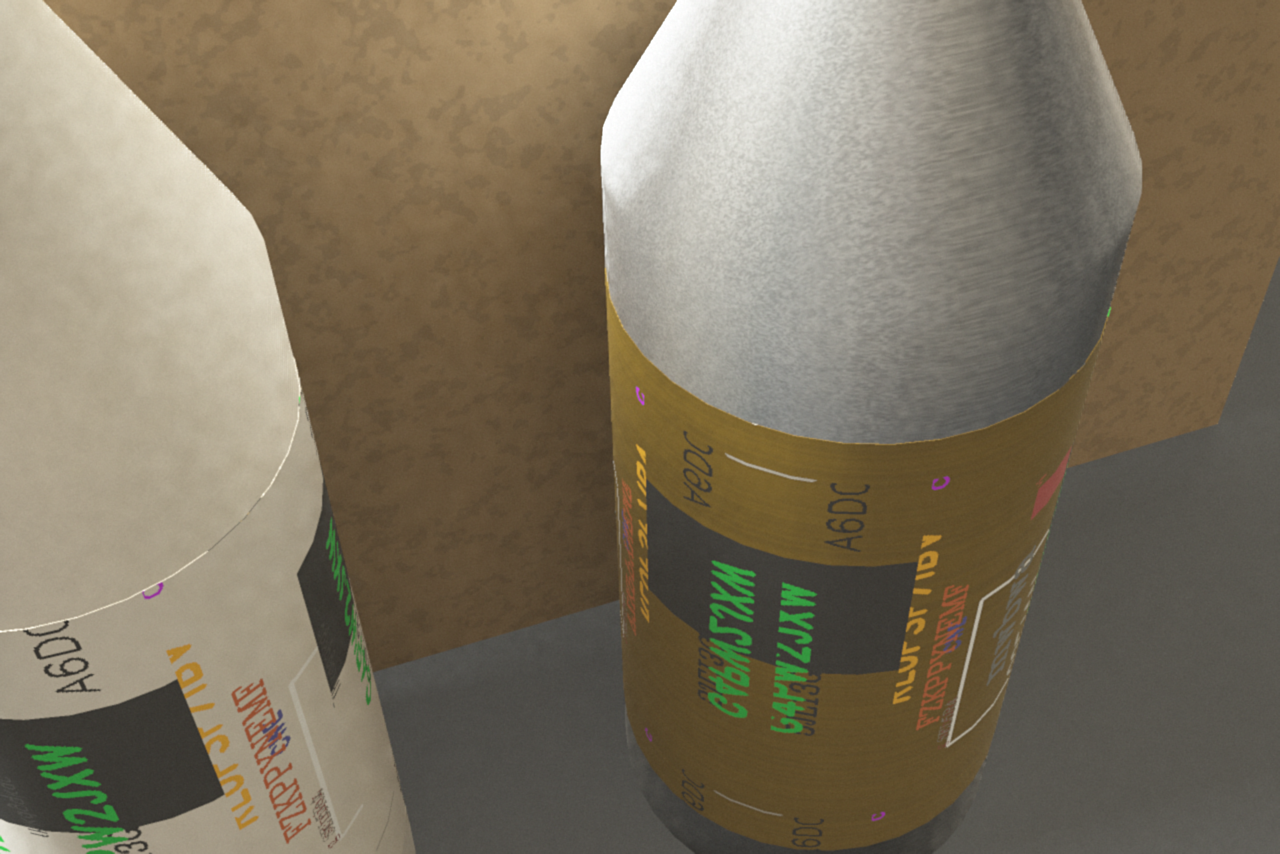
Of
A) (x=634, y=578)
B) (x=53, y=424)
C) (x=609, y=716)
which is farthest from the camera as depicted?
(x=609, y=716)

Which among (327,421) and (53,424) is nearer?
(53,424)

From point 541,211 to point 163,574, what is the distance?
90 millimetres

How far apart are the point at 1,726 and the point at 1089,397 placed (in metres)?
0.219

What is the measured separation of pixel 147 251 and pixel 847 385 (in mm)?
77

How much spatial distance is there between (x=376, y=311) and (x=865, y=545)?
0.086 meters

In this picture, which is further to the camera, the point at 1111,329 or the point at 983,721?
the point at 1111,329

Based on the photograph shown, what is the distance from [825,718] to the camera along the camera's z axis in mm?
228

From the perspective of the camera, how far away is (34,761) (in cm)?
18.5

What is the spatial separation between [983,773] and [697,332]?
136 millimetres

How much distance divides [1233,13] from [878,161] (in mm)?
122

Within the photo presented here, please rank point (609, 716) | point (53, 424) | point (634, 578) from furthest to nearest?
1. point (609, 716)
2. point (634, 578)
3. point (53, 424)

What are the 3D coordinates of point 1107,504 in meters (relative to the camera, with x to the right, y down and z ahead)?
(0.098, 0.016, 0.326)

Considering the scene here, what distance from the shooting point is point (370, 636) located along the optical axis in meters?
0.293

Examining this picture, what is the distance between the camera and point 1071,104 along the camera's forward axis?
171mm

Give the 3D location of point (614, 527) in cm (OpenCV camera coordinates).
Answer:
(-0.5, 1.9, 29.5)

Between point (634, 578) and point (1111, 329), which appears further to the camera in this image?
point (1111, 329)

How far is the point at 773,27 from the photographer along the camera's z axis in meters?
0.166

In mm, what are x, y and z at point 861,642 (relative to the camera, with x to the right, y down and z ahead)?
(30, 30, 214)

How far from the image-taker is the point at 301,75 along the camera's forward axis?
206 mm

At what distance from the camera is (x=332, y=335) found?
9.38 inches

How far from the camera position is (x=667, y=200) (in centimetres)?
17.9

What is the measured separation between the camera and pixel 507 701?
29.5 centimetres
